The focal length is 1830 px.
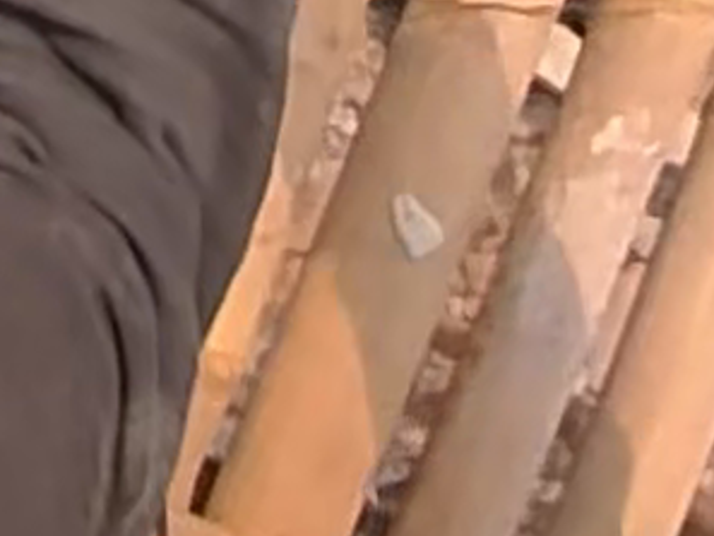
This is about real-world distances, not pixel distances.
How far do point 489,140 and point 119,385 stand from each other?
439 millimetres

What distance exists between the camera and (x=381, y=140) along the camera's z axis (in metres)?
0.730

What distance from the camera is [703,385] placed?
762 millimetres

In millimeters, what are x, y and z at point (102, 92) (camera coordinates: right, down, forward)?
(-42, -29, 303)

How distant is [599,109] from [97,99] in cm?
46.5

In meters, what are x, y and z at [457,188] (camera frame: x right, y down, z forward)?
(0.040, -0.032, 0.736)

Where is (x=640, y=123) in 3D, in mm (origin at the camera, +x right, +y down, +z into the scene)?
(114, -58, 741)

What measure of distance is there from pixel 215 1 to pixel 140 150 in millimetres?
29

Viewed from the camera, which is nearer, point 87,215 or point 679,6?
point 87,215

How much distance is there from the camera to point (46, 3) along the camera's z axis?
0.970ft

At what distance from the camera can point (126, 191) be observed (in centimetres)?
30.3

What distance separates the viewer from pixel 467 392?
763 millimetres

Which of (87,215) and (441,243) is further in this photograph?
(441,243)

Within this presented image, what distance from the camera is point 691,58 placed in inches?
29.18

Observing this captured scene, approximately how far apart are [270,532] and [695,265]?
206 millimetres

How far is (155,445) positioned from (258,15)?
0.251ft

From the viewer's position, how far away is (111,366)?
303 mm

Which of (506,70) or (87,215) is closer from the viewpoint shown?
(87,215)

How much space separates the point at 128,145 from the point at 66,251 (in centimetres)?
2.4

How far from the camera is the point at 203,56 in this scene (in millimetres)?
317

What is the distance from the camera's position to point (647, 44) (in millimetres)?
737
